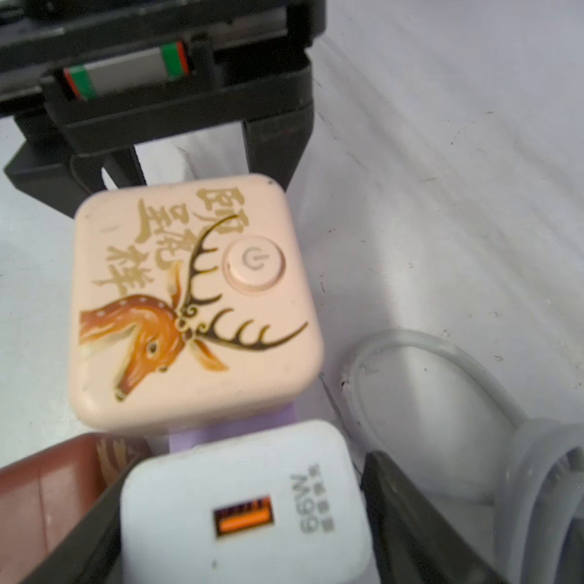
(1) For this image, determine the depth of the white USB charger. (Unit: cm) A rough figure will do. Digits only.
Solution: 7
